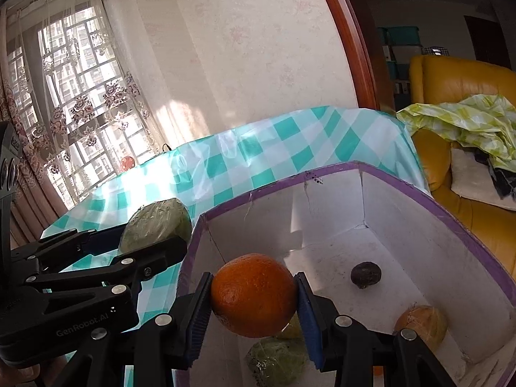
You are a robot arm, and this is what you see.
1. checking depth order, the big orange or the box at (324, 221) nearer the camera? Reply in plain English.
The big orange sits closer.
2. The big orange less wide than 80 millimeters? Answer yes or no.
Yes
